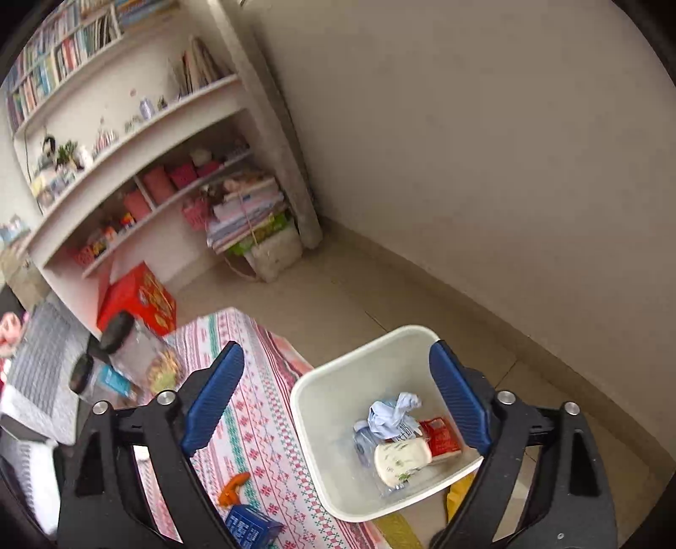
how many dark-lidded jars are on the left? two
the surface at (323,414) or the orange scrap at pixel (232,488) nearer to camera orange scrap at pixel (232,488)
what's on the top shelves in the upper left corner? Those are rows of books.
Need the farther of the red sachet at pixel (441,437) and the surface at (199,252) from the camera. surface at (199,252)
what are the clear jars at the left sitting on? the table with the patterned cloth
